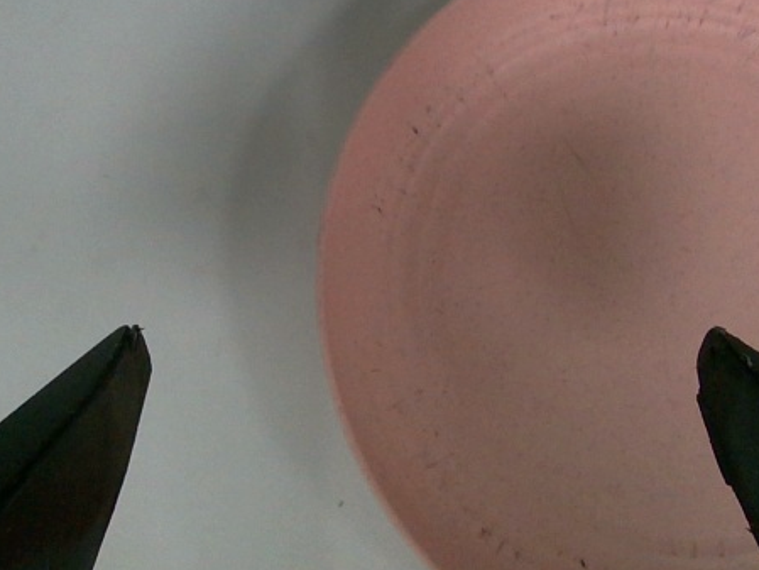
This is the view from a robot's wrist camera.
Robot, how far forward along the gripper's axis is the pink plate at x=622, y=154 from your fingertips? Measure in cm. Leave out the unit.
12.7
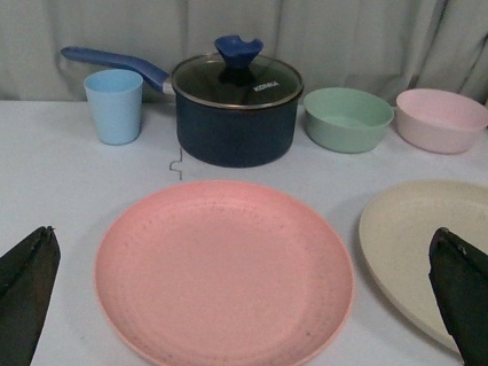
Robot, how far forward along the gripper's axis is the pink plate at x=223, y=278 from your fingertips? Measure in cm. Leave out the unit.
22.5
